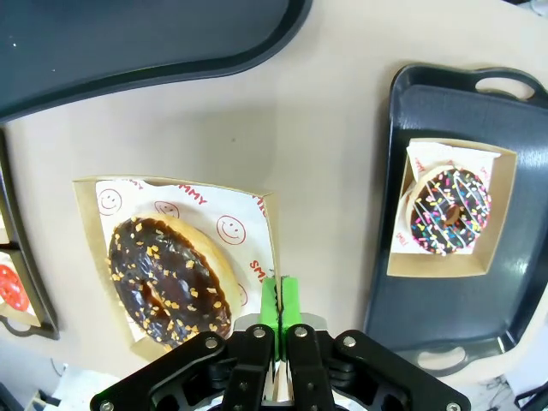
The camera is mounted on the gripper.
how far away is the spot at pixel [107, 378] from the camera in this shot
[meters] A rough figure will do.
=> 0.64
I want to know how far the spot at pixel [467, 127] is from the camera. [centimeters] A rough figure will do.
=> 28
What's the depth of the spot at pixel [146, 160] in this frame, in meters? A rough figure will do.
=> 0.31
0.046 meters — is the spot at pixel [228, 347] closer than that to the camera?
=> no
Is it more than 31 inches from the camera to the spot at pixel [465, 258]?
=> no
